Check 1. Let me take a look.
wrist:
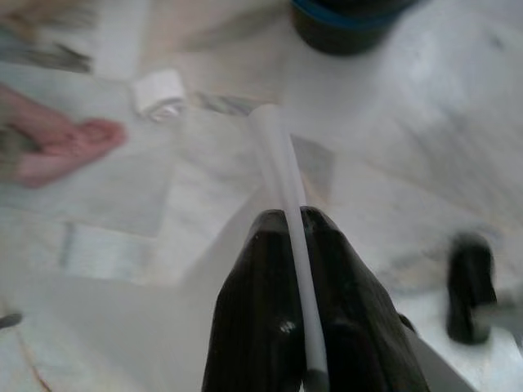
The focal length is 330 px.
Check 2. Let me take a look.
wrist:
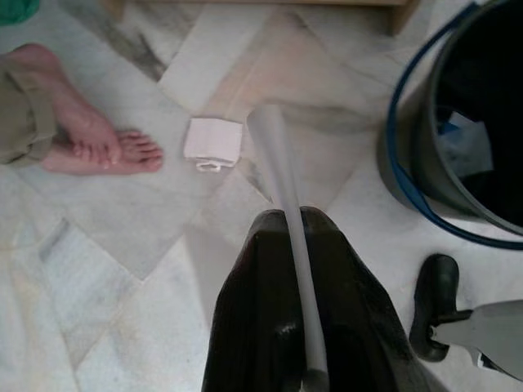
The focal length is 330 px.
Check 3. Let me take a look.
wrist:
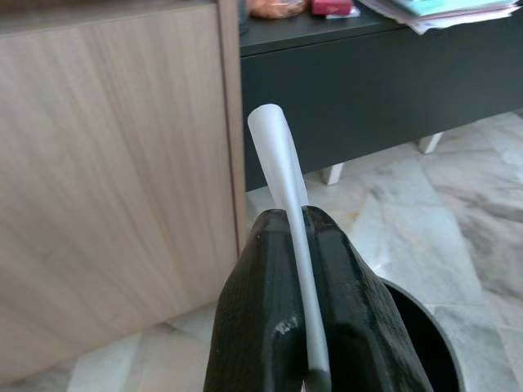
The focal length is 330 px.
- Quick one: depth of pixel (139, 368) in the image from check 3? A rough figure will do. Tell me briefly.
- It's 722 mm away.
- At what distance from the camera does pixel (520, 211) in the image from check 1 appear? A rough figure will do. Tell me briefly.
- Roughly 613 mm from the viewpoint.
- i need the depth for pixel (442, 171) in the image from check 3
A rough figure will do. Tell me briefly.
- Pixel (442, 171) in the image from check 3 sits about 1086 mm away.
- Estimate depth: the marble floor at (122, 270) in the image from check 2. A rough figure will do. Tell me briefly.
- Estimated at 646 mm.
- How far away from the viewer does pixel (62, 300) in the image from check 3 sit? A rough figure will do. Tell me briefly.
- 485 mm from the camera.
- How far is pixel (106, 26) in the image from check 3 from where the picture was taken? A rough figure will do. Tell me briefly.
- 248 mm.
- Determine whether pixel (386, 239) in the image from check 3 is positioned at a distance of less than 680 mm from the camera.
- no
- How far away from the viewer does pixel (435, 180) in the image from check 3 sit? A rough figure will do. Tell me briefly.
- 1061 mm from the camera.
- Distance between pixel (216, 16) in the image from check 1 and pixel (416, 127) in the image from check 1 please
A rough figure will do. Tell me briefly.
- Estimated: 522 mm.
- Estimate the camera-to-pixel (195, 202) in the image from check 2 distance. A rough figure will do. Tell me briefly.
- Depth: 646 mm.
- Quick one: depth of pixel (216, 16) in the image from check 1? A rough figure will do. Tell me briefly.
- Approximately 779 mm.
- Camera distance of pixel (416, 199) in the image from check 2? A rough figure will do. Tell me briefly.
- About 469 mm from the camera.
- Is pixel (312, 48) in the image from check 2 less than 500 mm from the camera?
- no
